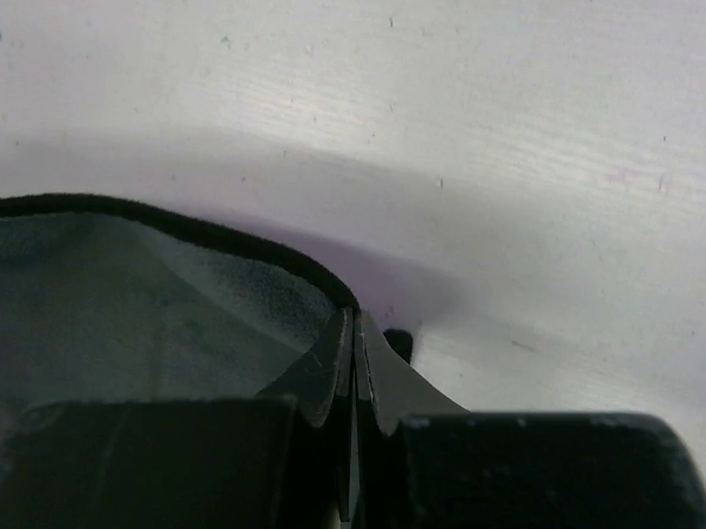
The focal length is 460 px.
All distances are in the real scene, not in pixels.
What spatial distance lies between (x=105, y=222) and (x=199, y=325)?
82 mm

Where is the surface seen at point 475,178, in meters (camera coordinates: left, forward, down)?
(-0.054, 0.205, -0.038)

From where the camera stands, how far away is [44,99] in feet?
0.907

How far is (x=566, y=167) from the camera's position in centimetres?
19.2

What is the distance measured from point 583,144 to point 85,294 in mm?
285

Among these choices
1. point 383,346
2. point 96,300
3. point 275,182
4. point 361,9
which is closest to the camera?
point 383,346

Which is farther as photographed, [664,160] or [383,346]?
[664,160]

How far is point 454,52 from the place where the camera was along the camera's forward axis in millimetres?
200

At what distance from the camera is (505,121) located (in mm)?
198

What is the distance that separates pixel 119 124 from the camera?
26.2 centimetres

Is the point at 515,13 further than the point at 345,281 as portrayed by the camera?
No

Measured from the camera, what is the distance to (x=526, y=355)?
0.681 ft

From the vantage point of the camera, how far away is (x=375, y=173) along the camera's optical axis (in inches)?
8.61

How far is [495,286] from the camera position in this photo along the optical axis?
0.208 metres

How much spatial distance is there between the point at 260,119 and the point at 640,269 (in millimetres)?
188

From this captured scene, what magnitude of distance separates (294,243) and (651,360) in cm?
17.0

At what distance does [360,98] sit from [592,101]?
0.100m

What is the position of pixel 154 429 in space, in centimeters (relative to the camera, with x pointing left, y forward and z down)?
(1.4, 3.3, 1.2)

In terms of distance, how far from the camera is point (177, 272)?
25.8 cm

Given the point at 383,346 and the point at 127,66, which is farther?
the point at 127,66

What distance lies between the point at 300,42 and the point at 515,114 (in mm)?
107

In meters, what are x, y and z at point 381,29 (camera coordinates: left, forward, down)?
(-0.013, 0.209, -0.107)

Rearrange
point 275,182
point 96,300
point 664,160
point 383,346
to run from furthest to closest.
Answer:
point 96,300 → point 275,182 → point 664,160 → point 383,346
